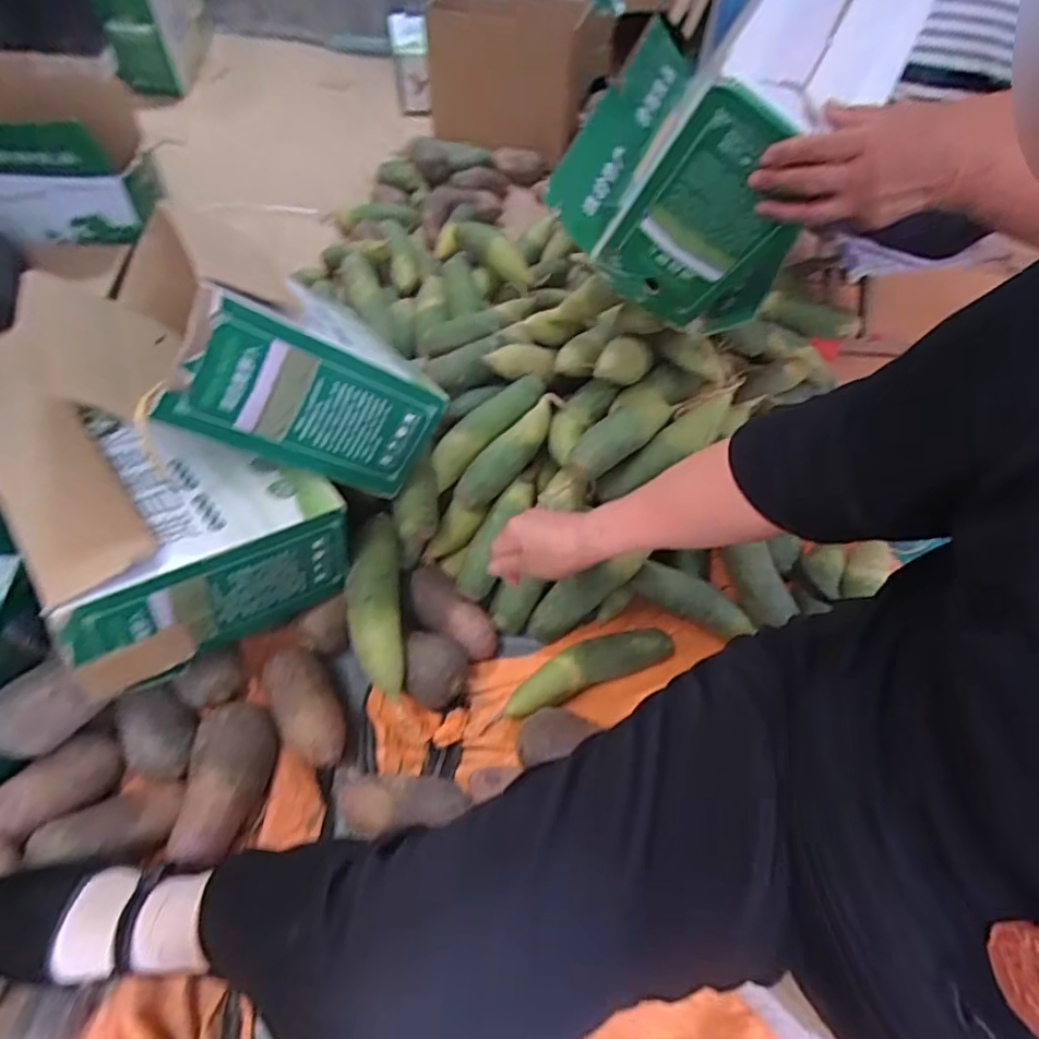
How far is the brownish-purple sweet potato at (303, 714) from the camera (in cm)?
66.9
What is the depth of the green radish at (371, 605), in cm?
70.7
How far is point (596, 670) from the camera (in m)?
0.712
